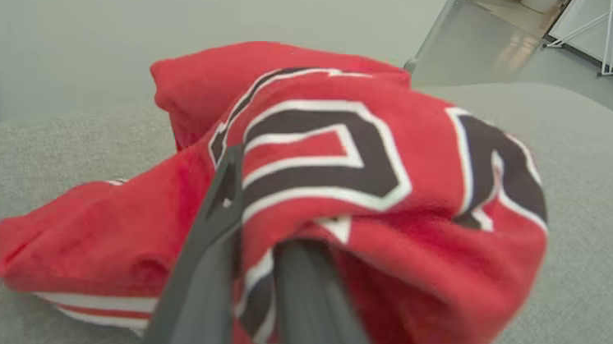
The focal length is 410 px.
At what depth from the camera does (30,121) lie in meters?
0.237

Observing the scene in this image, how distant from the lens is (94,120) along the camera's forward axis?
9.83 inches

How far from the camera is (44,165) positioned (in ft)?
0.660

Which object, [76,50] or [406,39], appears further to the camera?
[406,39]

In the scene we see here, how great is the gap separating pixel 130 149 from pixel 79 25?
318mm

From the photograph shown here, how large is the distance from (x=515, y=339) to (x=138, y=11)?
1.637 ft

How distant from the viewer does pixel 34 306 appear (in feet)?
0.487

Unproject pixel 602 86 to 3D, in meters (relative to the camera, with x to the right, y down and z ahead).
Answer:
(1.753, -0.516, 2.585)

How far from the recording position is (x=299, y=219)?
0.236 feet

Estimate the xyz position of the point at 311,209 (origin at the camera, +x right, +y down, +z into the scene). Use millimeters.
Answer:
(1, 7, 73)

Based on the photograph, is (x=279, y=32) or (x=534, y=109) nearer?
(x=534, y=109)

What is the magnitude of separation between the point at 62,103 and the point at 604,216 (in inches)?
23.60

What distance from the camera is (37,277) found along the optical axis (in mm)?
129

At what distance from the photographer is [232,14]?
57.1cm

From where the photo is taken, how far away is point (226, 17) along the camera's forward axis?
568 mm

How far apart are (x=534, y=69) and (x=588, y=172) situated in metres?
2.368

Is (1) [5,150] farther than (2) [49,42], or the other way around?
(2) [49,42]

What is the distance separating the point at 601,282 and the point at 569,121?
1.082 feet

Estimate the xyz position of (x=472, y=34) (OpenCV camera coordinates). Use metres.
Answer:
(1.065, -0.894, 2.682)

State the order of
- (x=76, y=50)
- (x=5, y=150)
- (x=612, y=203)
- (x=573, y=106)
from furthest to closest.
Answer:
(x=573, y=106), (x=76, y=50), (x=612, y=203), (x=5, y=150)

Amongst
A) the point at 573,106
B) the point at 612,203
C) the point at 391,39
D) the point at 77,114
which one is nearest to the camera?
the point at 77,114

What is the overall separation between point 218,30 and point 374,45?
0.387 meters

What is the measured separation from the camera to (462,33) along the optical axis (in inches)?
103.91
